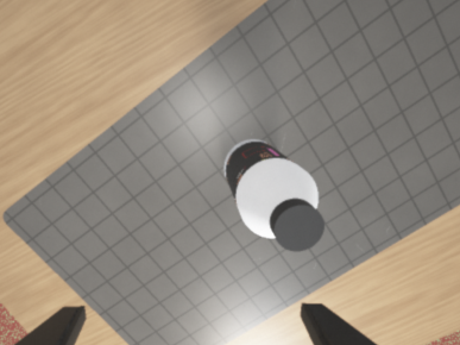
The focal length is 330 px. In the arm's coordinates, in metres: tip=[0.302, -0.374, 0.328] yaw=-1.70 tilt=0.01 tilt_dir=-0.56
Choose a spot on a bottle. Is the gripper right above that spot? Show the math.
Bottle: at (273, 195)
Going straight down, the gripper lands at: (191, 173)
Error right in the picture ≈ 0.053 m
Error up in the picture ≈ 0.019 m (measured parallel to the ground, though from here the point appears below the landing spot)
Picture right, in the arm's axes = (cos(yaw), sin(yaw)) = (cos(-1.70), sin(-1.70)) = (-0.129, -0.992)
Picture up, in the arm's axes = (-sin(yaw), cos(yaw)) = (0.992, -0.129)
Move = error right * picture right + error up * picture up = 0.053 * (-0.129, -0.992) + 0.019 * (0.992, -0.129) = (0.012, -0.055) m
Goal = tip + move = (0.302, -0.374) + (0.012, -0.055) = (0.314, -0.429) m
Length of the move = sqrt(0.012^2 + (-0.055)^2) = 0.056 m
Lined up (within 0.02 m)? 0.056 >= 0.02, so no
